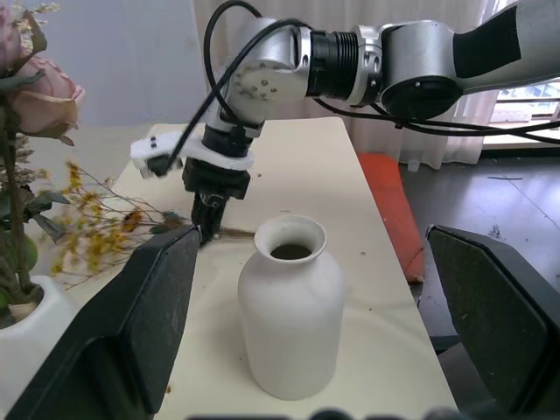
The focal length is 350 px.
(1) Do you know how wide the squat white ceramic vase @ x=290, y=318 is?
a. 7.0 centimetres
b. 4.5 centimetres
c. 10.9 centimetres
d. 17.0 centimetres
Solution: a
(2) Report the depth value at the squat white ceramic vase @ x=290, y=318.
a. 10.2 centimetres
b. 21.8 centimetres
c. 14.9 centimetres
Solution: b
